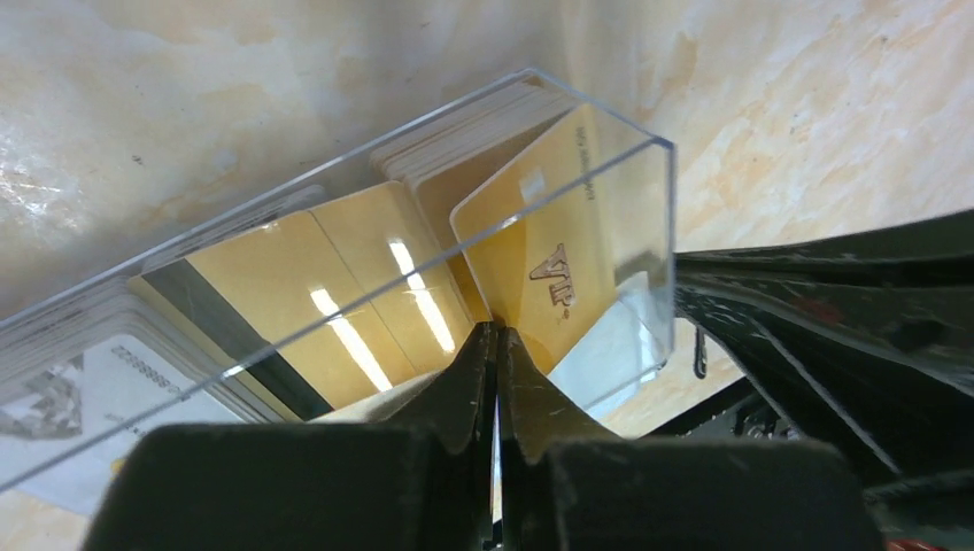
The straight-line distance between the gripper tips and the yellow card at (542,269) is 1 inch.
